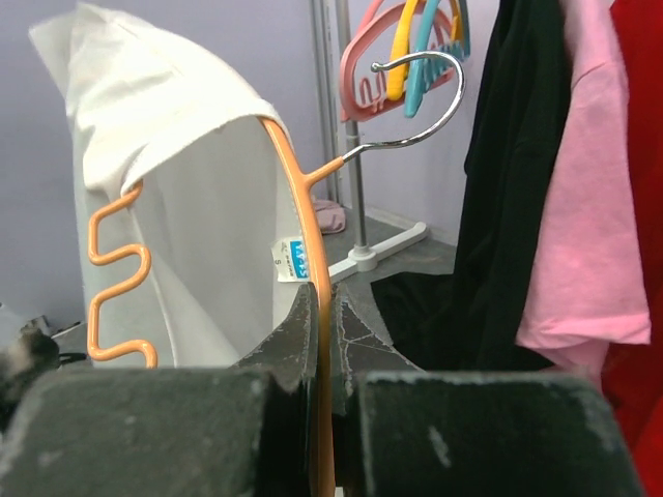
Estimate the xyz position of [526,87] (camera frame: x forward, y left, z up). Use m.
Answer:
(0.287, -0.140, 0.116)

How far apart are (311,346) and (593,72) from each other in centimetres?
25.4

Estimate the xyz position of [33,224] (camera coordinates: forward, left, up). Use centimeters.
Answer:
(70.2, 52.2, 4.5)

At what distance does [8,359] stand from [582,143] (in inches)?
21.93

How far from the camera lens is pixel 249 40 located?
858 mm

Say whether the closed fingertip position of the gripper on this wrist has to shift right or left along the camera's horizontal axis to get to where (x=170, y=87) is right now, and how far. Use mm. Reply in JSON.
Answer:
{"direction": "left", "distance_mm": 69}

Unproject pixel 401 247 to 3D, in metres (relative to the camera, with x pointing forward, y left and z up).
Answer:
(0.855, -0.148, 0.004)

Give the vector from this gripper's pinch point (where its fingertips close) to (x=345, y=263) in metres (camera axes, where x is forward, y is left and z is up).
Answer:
(0.636, -0.029, -0.010)

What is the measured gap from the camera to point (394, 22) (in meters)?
0.434

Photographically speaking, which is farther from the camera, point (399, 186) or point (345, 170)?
point (345, 170)

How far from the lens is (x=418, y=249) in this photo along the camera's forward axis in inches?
33.66

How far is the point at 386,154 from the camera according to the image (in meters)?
0.945

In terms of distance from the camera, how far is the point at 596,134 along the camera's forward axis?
0.244 m

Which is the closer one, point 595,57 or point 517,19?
point 595,57

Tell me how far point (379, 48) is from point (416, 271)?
0.435 meters

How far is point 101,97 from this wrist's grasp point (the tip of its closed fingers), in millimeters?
142

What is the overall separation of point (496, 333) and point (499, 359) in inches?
0.84

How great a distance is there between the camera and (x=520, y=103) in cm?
29.5

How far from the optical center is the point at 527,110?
10.94 inches

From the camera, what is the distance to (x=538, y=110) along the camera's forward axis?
0.269 meters

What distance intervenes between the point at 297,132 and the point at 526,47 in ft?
2.541

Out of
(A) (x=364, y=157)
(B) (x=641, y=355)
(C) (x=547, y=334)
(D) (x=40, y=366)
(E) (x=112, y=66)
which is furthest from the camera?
(A) (x=364, y=157)

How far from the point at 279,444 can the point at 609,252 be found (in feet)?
0.960

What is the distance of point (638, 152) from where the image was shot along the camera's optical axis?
0.293 m

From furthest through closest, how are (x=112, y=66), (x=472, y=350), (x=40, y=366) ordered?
(x=40, y=366) > (x=472, y=350) > (x=112, y=66)

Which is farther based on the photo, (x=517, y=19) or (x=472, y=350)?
(x=472, y=350)

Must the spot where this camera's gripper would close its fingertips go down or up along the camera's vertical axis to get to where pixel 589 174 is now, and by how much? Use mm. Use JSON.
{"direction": "up", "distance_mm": 65}
